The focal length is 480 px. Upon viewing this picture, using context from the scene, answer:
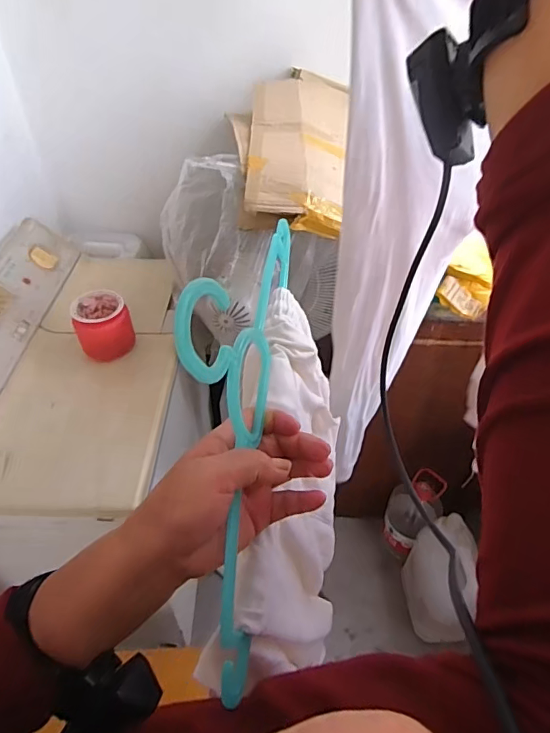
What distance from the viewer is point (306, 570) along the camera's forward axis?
1.570ft

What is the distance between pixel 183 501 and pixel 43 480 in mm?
672

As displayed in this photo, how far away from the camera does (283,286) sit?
0.457 meters

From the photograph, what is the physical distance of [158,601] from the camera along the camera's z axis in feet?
1.063

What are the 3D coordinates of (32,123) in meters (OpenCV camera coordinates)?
(-0.636, -0.638, 1.272)

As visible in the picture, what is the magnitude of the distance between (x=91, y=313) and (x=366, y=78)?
0.753 meters

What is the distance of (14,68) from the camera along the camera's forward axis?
1199 mm

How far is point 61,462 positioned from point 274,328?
24.41 inches

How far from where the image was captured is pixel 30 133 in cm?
127.6

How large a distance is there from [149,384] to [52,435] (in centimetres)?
26.3

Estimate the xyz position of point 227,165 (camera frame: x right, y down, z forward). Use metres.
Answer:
(-0.081, -0.348, 0.839)

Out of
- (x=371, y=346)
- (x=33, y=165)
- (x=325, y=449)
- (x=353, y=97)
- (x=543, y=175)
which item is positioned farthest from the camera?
(x=33, y=165)

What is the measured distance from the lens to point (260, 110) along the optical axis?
1.012 meters

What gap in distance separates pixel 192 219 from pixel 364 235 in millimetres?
439

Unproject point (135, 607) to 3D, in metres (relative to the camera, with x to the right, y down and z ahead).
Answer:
(-0.091, 0.157, 0.316)

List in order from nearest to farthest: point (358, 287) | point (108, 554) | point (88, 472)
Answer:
point (108, 554) → point (358, 287) → point (88, 472)

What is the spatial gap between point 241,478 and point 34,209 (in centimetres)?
126.3

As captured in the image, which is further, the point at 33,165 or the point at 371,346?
the point at 33,165

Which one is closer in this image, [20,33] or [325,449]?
[325,449]

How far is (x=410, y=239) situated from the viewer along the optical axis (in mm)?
543

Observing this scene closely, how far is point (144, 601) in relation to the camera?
317mm

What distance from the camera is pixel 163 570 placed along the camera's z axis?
0.305 metres

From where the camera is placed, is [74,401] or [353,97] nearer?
[353,97]
